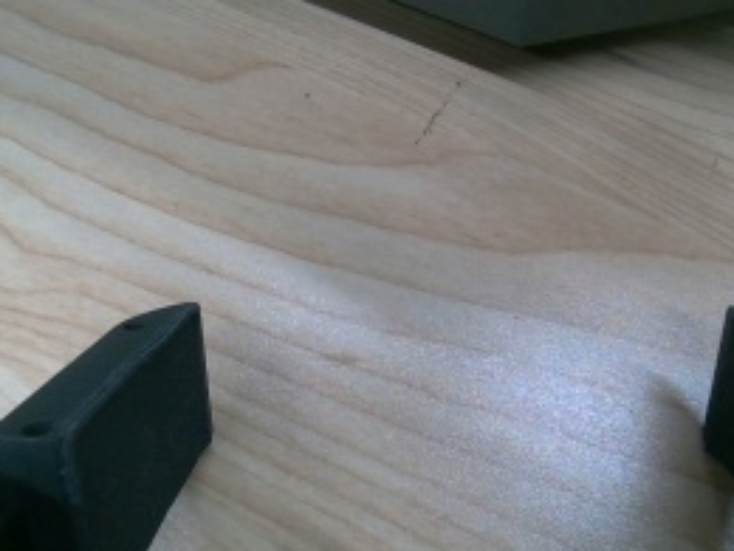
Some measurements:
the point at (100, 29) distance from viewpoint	113 millimeters
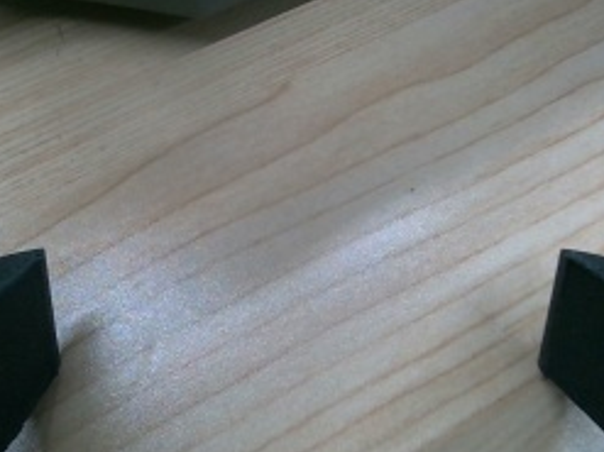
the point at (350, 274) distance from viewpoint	122 millimeters
